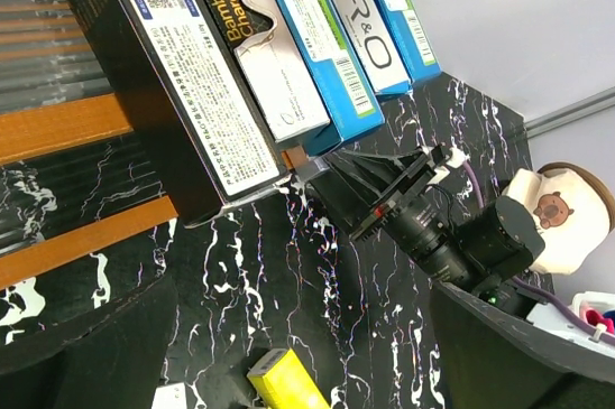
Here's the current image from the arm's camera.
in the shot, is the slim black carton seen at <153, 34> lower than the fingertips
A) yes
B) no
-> B) no
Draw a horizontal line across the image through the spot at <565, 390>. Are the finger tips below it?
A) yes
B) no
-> B) no
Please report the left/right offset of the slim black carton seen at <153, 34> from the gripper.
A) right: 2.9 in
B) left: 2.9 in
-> B) left: 2.9 in
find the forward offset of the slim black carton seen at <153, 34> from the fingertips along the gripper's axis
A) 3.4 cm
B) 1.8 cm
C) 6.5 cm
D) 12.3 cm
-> D) 12.3 cm
